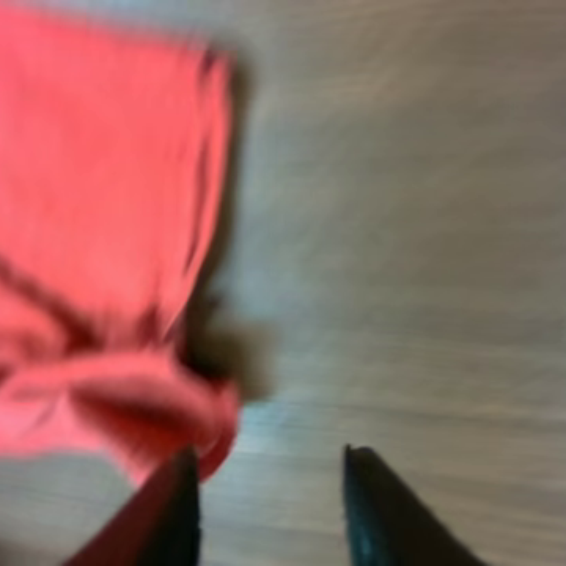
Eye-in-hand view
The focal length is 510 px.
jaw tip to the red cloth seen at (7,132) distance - 8.8 inches
